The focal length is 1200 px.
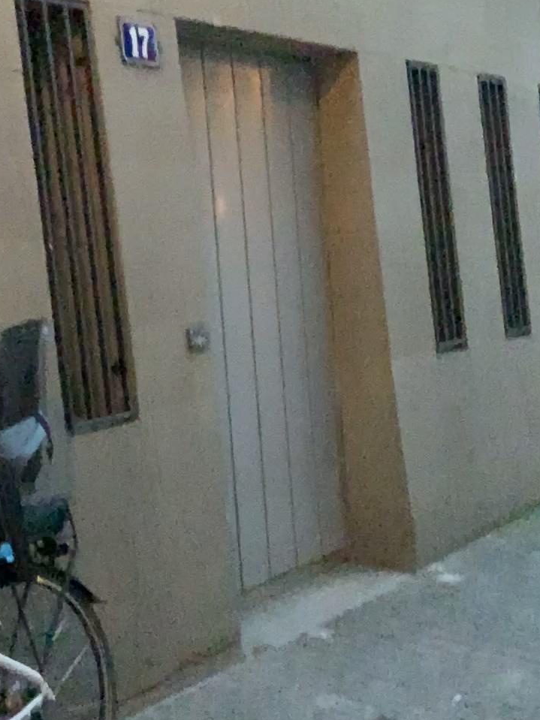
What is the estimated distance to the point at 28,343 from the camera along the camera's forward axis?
3476 mm

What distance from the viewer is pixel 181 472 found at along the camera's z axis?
13.5 feet

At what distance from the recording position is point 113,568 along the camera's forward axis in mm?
3913

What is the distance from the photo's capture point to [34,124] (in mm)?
3778

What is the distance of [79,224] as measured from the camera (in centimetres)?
394

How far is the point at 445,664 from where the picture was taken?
4.13 meters

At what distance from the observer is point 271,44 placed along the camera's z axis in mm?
4938

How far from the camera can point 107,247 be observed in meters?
4.05

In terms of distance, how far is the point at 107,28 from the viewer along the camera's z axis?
4.06 meters
